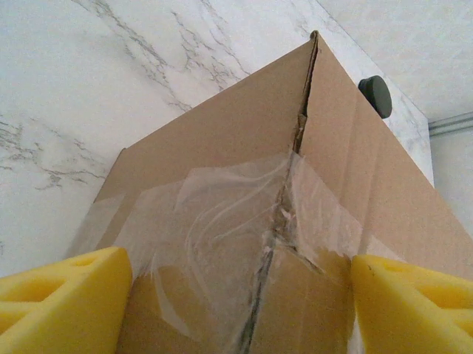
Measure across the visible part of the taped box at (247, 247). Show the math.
Actual span ≈ 13.3 cm
Edge pixels: (122, 325), (404, 151)
Apparent span = √((404 − 122)² + (325 − 151)²) = 331 px
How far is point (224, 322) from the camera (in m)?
0.066
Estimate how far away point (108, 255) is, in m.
0.084
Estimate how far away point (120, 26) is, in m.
0.223
